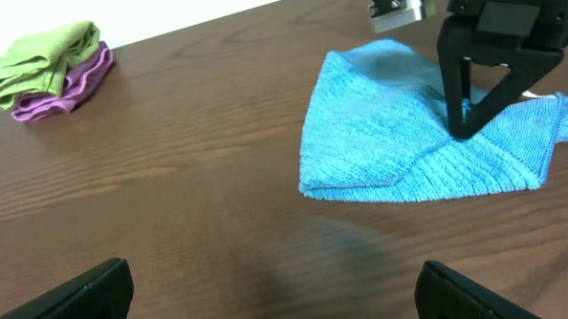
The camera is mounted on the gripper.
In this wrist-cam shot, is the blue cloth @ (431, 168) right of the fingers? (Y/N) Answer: Y
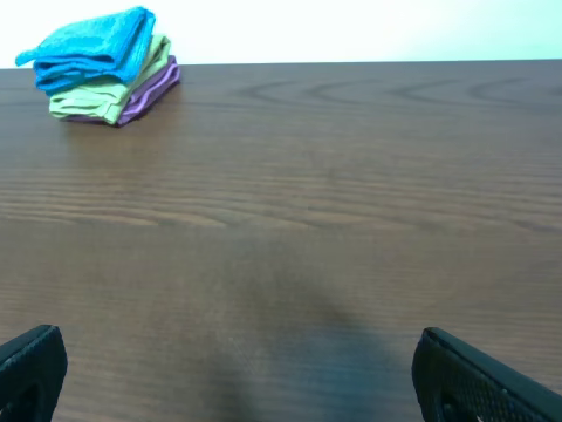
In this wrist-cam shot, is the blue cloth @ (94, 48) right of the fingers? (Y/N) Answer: N
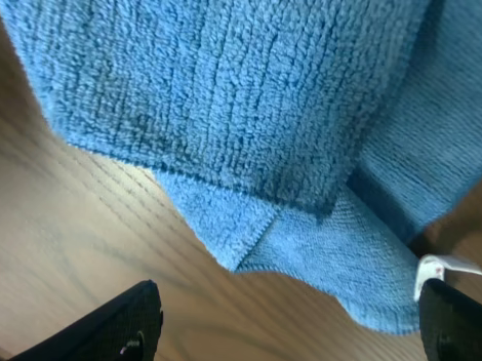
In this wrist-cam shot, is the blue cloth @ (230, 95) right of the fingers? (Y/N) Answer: N
